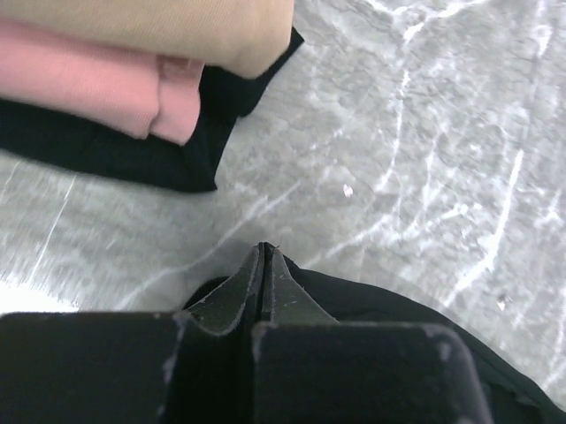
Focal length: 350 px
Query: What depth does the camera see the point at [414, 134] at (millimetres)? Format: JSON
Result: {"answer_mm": 237}
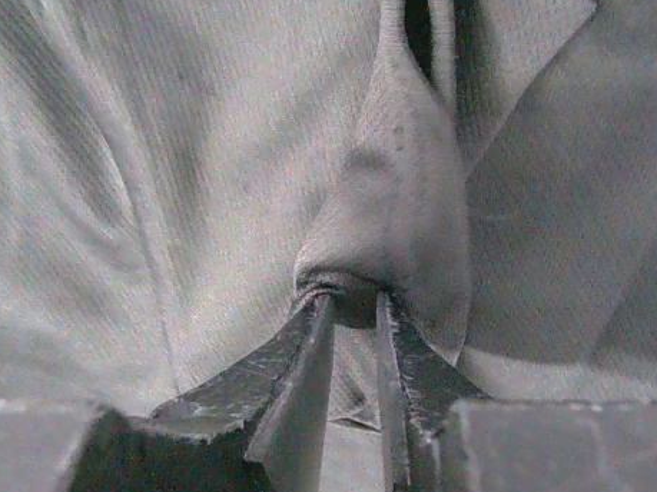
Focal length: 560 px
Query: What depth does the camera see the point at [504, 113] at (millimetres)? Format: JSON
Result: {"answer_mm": 117}
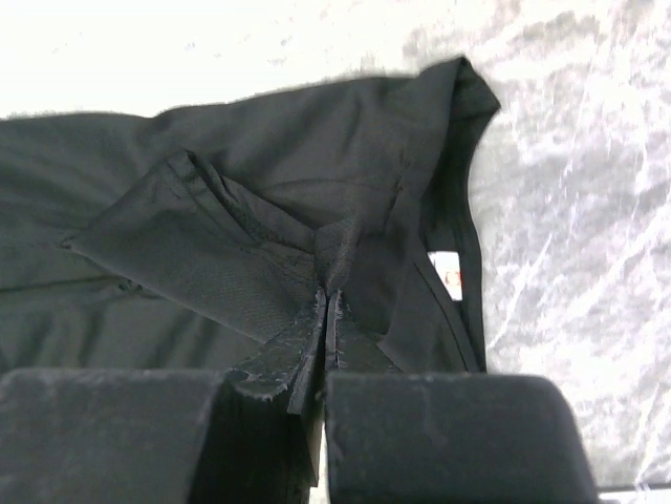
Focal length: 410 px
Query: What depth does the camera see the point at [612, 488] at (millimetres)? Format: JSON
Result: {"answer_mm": 298}
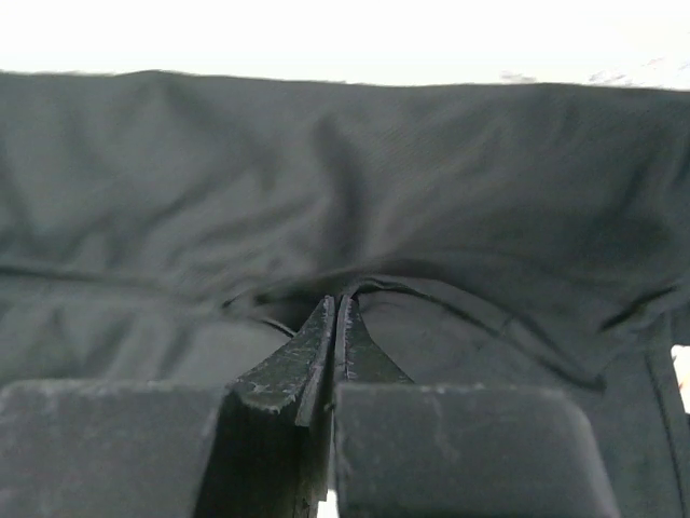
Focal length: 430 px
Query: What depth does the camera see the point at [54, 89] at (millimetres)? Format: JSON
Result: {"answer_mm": 185}
